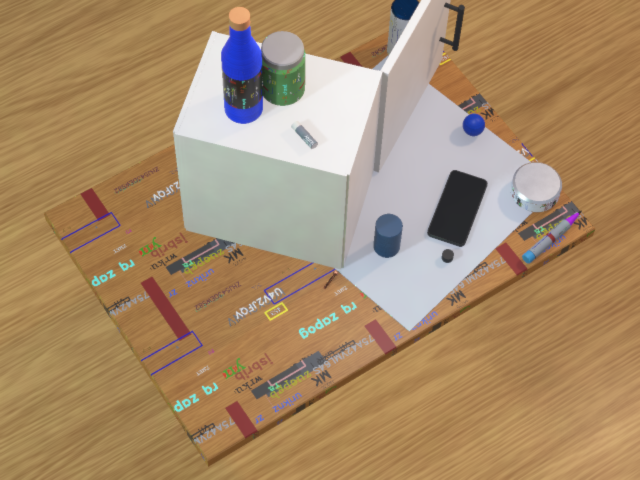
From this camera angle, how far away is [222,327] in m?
2.522

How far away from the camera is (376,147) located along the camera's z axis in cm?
260.5

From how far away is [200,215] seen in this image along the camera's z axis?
2550mm

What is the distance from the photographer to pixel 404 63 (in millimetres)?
2495

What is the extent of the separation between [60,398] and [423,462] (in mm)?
788

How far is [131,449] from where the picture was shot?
3.243m

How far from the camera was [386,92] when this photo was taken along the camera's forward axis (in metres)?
2.458

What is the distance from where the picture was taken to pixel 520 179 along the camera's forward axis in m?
2.629

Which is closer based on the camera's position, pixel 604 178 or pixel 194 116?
pixel 194 116

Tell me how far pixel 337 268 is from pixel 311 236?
0.321 feet

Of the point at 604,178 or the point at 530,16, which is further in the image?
the point at 530,16

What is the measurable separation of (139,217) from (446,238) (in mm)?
524

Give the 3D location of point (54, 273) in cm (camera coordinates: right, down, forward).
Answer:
(-59.5, 7.5, 344.6)

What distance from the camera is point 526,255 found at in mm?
2578

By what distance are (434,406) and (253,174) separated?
3.547 ft

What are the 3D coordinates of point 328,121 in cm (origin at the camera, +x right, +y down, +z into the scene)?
(1.3, -18.2, 236.6)

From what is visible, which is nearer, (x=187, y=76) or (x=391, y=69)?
(x=391, y=69)
